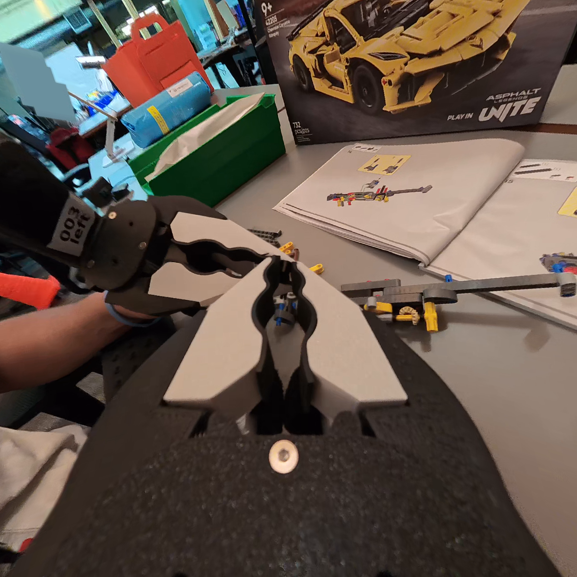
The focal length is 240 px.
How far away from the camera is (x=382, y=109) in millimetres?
386

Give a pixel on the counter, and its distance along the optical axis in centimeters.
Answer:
[468, 391], 17.4 centimeters

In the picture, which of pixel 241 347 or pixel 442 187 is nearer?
pixel 241 347

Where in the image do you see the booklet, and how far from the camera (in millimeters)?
(406, 218), 280 millimeters

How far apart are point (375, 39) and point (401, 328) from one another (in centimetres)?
38.9

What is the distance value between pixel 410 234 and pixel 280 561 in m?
0.28

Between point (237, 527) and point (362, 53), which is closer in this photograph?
point (237, 527)

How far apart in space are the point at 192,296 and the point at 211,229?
4.8cm

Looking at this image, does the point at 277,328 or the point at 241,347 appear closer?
the point at 241,347

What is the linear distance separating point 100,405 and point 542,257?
687 millimetres

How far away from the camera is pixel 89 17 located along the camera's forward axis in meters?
4.29

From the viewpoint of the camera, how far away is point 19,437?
0.26m

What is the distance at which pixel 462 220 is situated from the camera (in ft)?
0.82

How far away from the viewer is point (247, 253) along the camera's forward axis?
0.17 meters

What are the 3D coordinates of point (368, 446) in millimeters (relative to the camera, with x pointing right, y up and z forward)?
(17, -33, 51)

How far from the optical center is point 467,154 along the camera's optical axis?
0.30 metres

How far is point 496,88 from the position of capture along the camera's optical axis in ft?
0.99

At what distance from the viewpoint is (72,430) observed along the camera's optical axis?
319 millimetres

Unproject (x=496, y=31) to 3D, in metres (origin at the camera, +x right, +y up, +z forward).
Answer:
(0.231, 0.284, 0.271)
